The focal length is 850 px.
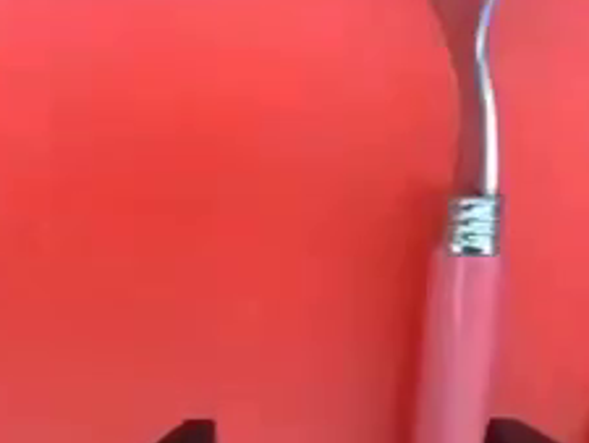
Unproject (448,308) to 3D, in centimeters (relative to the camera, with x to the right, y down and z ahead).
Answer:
(2.6, 1.5, 14.2)

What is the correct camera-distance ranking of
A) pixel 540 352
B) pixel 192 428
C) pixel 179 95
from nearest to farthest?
1. pixel 192 428
2. pixel 179 95
3. pixel 540 352

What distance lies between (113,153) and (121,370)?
3.6 centimetres

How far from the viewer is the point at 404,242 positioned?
0.145m

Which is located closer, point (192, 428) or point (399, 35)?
point (192, 428)

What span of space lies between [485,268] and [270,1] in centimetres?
5.5

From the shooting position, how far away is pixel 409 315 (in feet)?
0.485

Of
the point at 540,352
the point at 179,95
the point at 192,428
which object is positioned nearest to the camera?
the point at 192,428

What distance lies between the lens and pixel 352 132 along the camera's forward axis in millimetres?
139

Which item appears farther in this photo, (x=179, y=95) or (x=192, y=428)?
(x=179, y=95)

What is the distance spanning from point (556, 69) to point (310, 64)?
4.1 centimetres

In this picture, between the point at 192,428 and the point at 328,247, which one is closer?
the point at 192,428

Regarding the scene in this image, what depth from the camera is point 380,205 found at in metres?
0.143

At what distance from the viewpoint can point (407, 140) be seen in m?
0.141

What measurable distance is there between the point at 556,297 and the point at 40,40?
97mm

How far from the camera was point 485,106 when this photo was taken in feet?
0.455

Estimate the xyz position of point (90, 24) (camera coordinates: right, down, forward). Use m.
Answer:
(-0.030, -0.029, 0.127)

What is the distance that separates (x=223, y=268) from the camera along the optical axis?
139 mm

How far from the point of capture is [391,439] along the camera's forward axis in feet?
0.499

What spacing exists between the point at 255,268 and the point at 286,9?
4.1 cm

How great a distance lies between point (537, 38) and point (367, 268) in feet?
0.152

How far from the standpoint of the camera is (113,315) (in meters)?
0.137

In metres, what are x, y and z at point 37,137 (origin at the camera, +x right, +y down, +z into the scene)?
(-0.039, -0.012, 0.129)
